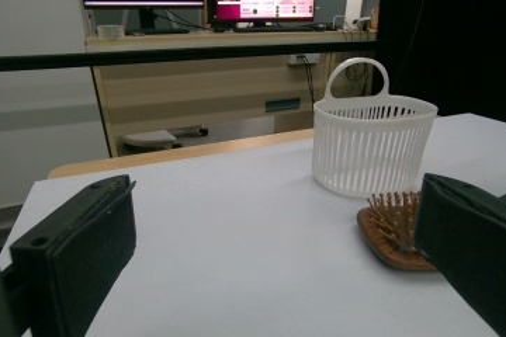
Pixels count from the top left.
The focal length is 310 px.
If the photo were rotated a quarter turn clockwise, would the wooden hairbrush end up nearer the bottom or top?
bottom
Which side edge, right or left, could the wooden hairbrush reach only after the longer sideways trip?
left
